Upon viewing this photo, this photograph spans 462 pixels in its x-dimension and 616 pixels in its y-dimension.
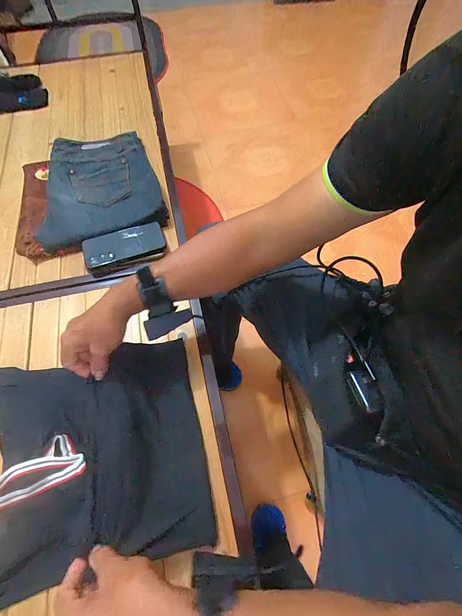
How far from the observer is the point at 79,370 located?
41.8 cm

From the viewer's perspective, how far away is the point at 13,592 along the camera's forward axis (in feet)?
1.172

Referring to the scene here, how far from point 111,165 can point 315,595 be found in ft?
2.672

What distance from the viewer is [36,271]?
0.576 metres

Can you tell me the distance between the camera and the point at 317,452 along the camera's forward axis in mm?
575

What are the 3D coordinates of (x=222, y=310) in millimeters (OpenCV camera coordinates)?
(-20, 5, 627)

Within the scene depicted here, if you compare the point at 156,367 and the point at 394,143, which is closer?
the point at 394,143

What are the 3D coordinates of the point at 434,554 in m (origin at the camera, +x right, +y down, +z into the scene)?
(0.253, 0.306, 0.350)

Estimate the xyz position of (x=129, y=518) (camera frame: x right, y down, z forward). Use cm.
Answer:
(-13.1, 27.1, 36.3)

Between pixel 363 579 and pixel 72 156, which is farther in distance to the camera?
pixel 72 156

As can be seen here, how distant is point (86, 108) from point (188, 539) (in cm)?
113.4

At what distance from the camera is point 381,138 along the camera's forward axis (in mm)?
261

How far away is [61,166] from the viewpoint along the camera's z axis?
0.649 metres

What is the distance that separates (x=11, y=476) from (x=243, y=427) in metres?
0.531

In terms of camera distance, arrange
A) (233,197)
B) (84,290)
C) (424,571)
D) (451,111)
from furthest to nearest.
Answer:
(233,197), (84,290), (424,571), (451,111)

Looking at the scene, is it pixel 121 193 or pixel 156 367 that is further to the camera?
pixel 121 193

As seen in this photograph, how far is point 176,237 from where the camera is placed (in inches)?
25.33

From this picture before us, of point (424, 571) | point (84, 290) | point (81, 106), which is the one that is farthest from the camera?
point (81, 106)

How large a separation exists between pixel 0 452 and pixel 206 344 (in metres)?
0.402

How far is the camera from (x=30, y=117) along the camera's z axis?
84.2 cm

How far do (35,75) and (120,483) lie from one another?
1156 mm

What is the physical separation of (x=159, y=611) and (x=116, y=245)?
0.540 m

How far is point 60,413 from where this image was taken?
1.426ft
